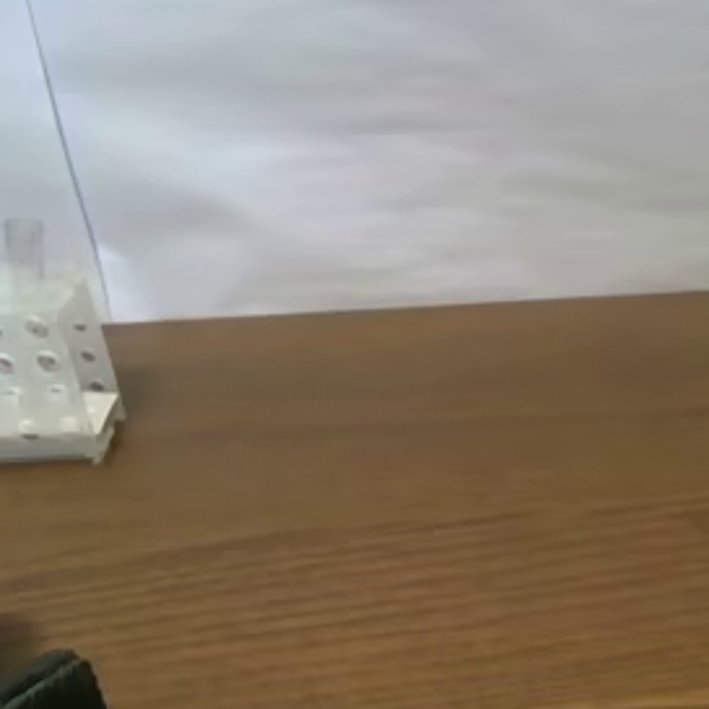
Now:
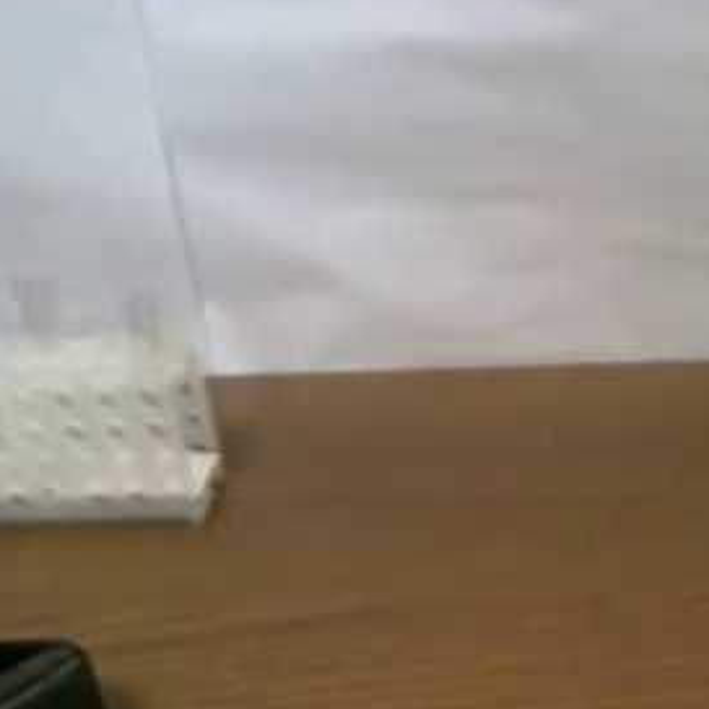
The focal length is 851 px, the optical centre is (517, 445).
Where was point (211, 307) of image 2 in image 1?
[105, 250]
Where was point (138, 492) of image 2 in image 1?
[31, 431]
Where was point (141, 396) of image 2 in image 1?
[28, 326]
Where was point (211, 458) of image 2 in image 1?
[110, 397]
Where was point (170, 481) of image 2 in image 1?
[65, 420]
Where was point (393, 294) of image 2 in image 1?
[298, 233]
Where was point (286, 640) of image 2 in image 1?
[192, 567]
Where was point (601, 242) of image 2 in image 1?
[507, 176]
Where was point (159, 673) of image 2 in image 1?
[57, 605]
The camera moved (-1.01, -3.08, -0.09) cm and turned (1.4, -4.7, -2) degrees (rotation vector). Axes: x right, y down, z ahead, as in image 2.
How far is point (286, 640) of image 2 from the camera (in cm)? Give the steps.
In image 1: (192, 567)
Lens distortion: small
With the camera's turn undone = (192, 567) rotated by (-1.4, 4.7, 2) degrees = (264, 575)
Shift in y = 575 - 640 = -65 px
Pixels from centre = 575 - 445 = 130 px
Depth = (focal length · move down - pixels from centre · move ahead) / shift = (851 · (-3.08) - 130 · (-0.09)) / (-65) = (-2621.08 - (-11.7)) / (-65) = -2609.38 / (-65) = 40.1 cm
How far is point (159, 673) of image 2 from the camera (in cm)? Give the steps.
In image 1: (57, 605)
Lens distortion: small
With the camera's turn undone = (57, 605) rotated by (-1.4, 4.7, 2) degrees = (136, 605)
Shift in y = 605 - 673 = -68 px
Pixels from centre = 605 - 445 = 160 px
Depth = (focal length · move down - pixels from centre · move ahead) / shift = (851 · (-3.08) - 160 · (-0.09)) / (-68) = (-2621.08 - (-14.4)) / (-68) = -2606.68 / (-68) = 38.3 cm
